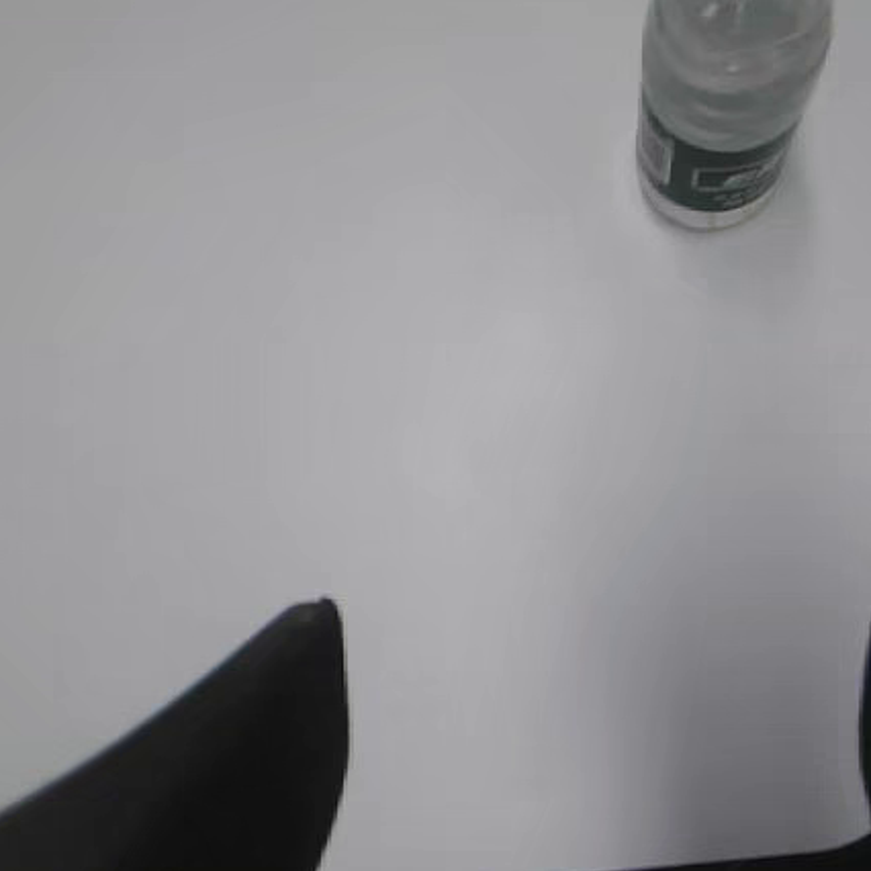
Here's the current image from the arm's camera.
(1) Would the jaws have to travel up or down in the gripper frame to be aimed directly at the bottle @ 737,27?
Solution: up
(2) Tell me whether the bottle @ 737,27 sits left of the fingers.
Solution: no
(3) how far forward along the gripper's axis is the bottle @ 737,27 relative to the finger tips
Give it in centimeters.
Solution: 21.0
